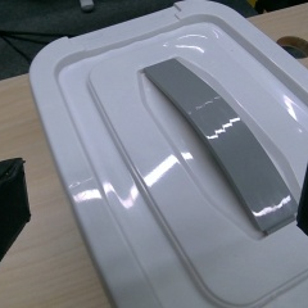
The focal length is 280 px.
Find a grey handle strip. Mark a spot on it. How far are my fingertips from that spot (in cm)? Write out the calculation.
Where the fingertips would meet: pixel (161, 172), depth ≈ 11.4 cm
Grey handle strip: pixel (223, 145), depth ≈ 15.4 cm
Ahead = object depth − fingertip depth = 15.4 − 11.4 = 4.0 cm
Right of the fingertips ≈ 3.8 cm
Down from the fingertips ≈ -1.2 cm
Total distance = √(ahead² + right² + down²) = √(4.0² + 3.8² + (-1.2)²) = 5.6 cm
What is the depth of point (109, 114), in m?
0.174
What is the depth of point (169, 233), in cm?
13.7
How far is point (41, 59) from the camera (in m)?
0.193
